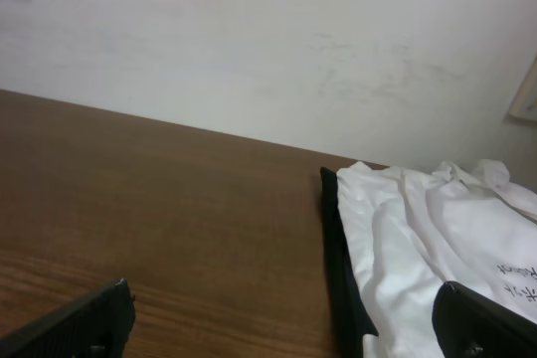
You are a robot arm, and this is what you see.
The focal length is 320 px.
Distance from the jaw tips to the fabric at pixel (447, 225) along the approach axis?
~26.5 cm
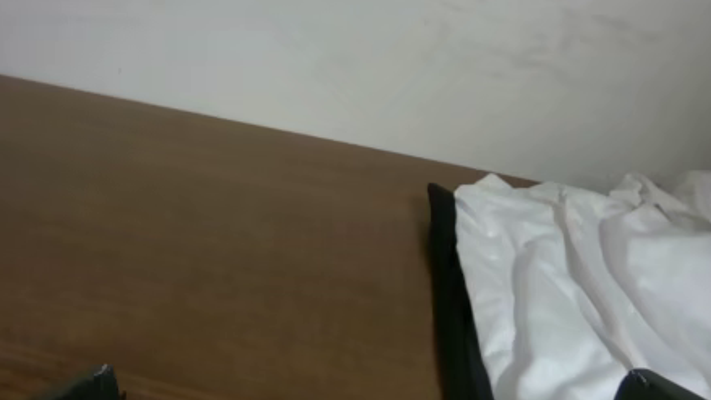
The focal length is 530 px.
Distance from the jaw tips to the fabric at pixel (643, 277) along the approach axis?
~26.4 cm
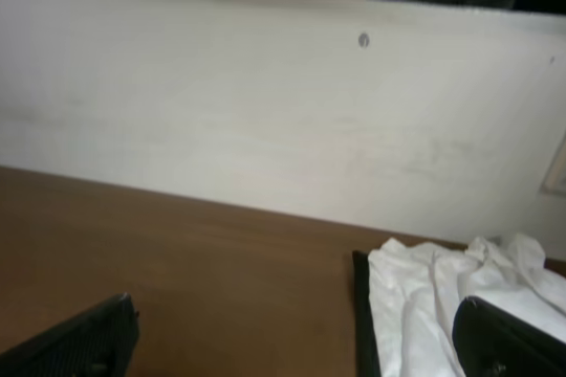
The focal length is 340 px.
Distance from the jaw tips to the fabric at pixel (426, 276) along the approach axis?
~31.5 cm
